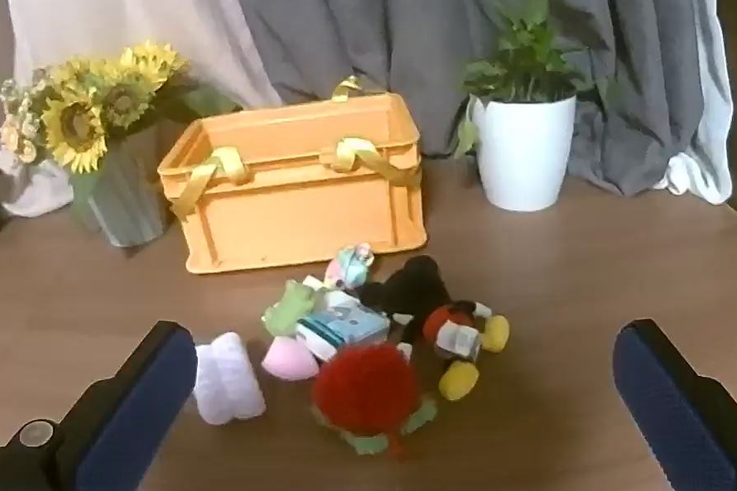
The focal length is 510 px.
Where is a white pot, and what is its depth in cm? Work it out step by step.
Pixel: (522, 140)
Endpoints: (477, 156), (568, 153)
Apparent size = √((568 − 477)² + (156 − 153)²) = 91 px
Physical size ≈ 11.8 cm
Distance = focal length × physical size ÷ apparent size = 510 × 11.8 ÷ 91 = 66.1 cm
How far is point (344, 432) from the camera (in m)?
0.35
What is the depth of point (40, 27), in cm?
60.8
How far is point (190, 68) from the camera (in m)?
0.69
